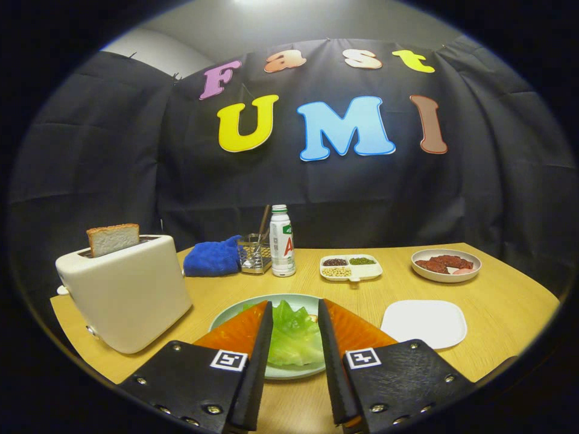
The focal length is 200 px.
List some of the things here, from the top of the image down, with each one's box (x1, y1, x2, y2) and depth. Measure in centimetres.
blue letter M: [297, 96, 395, 161]; 61.2 cm
white bottle: [269, 204, 296, 277]; 47.7 cm
metal utensil holder: [238, 233, 271, 274]; 50.9 cm
blue cloth: [183, 235, 241, 277]; 48.4 cm
round bowl: [411, 249, 482, 283]; 51.0 cm
white divided dish: [320, 254, 383, 282]; 45.9 cm
red meat: [429, 255, 473, 269]; 40.8 cm
light green plate: [209, 294, 325, 380]; 32.8 cm
white divided dish: [381, 300, 467, 350]; 21.7 cm
green lettuce: [268, 300, 323, 366]; 21.3 cm

